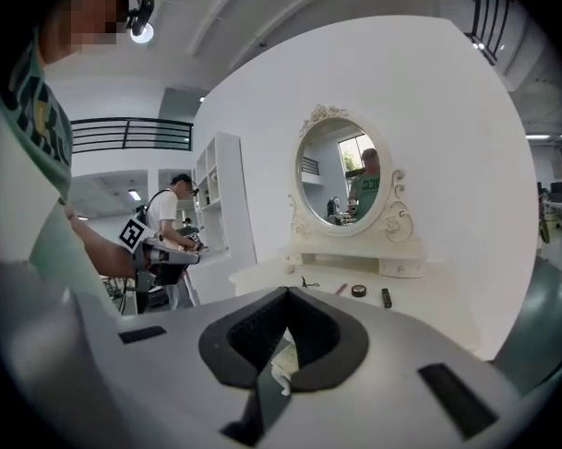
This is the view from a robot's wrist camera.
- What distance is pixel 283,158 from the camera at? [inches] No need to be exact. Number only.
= 32
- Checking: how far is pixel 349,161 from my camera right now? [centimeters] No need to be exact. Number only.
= 56
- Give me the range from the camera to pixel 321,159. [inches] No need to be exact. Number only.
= 26
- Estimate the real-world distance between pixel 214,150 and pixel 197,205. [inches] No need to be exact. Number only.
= 28
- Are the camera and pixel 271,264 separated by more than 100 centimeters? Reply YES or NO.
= NO
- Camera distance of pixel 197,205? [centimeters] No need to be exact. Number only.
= 155
